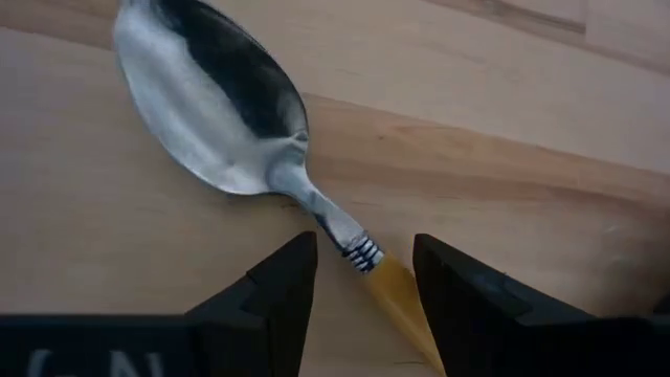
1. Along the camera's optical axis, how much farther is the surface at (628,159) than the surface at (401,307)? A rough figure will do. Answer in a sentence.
I'd say 0.03 m.
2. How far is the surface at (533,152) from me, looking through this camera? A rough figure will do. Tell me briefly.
About 0.13 m from the camera.
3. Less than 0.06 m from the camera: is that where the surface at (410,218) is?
no
